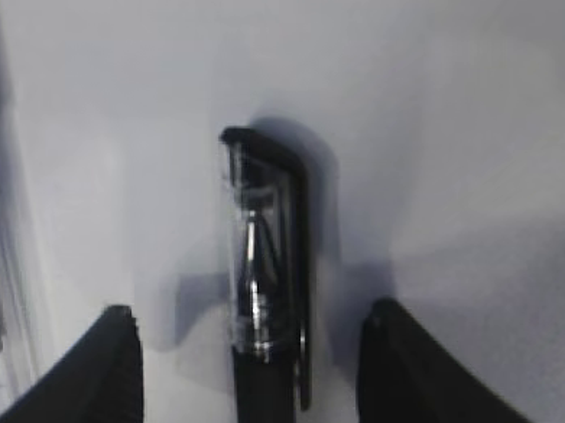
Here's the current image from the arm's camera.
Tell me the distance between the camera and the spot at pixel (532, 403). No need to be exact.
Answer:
About 12 cm.
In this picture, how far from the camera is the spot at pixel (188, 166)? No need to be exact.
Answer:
About 12 cm.
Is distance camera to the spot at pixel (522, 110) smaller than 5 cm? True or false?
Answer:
False.
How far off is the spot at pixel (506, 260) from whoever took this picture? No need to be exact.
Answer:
About 11 cm.
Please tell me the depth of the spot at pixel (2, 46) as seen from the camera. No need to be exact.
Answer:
About 12 cm.
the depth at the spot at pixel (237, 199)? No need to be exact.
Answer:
About 11 cm.
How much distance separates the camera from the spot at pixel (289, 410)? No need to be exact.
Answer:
About 12 cm.
